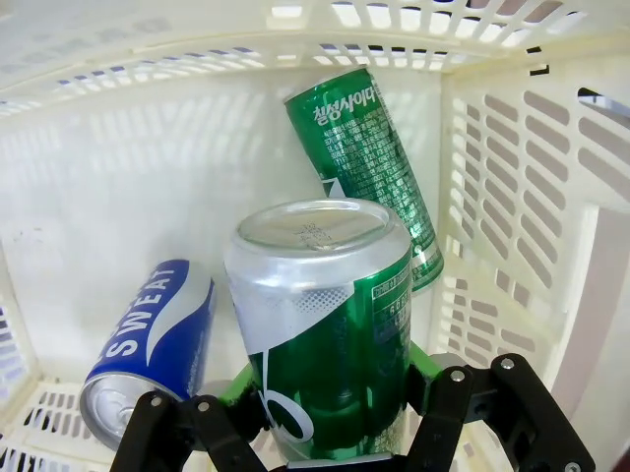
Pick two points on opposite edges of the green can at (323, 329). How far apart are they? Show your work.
Physical size ~ 5.2 cm
Opposite edges: (241, 331), (410, 327)
Size in the image = sqrt((410 - 241)**2 + (331 - 327)**2) = 169 px
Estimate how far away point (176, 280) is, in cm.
19.7
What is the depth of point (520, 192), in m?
0.151
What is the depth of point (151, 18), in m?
0.085
